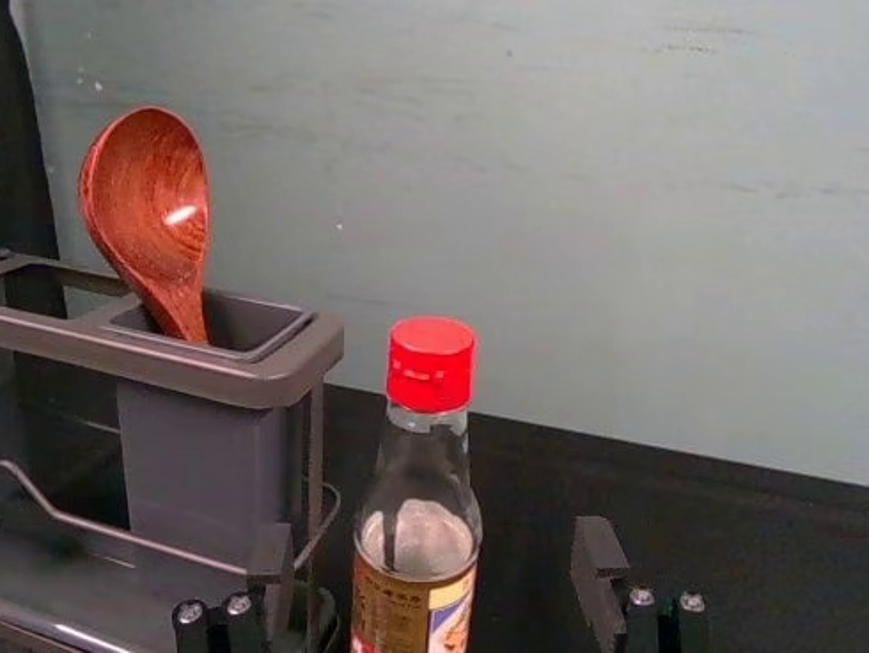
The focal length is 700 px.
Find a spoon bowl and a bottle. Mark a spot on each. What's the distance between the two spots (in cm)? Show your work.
Spoon bowl: at (144, 190), depth ≈ 26.1 cm
Bottle: at (419, 515), depth ≈ 23.7 cm
Offset in the image plane ≈ 15.2 cm
Depth offset = 26.1 - 23.7 = 2.4 cm
Distance = √(offset in the image plane² + depth offset²) = √(15.2² + 2.4²) = 15.4 cm
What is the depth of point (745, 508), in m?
0.425
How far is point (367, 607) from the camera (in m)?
0.253
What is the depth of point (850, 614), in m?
0.353
